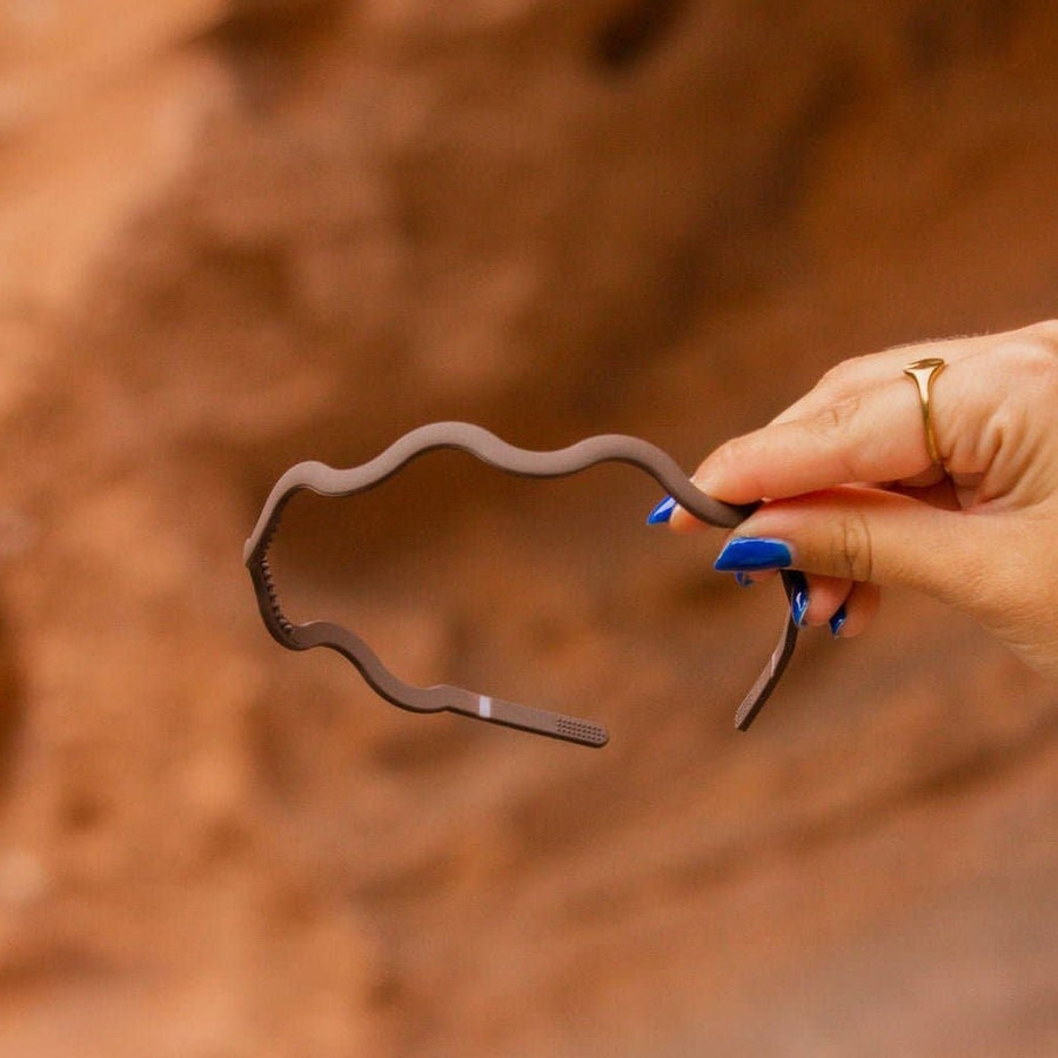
What's the range from the camera to the wavy brown headband at x=511, y=464 in inches?
Answer: 16.0
Whats the length of the wavy brown headband at x=511, y=464
Give it in inches.
Answer: 4.9
Quick question, how long is the thin gold band ring at x=924, y=388 in inches?
Answer: 0.9
Give the depth of the thin gold band ring at x=924, y=388 relative to the camera. Give it in inches.
Answer: 16.6
dist the wavy brown headband at x=511, y=464 to the thin gold band ring at x=924, y=388 in inches?
Answer: 3.7
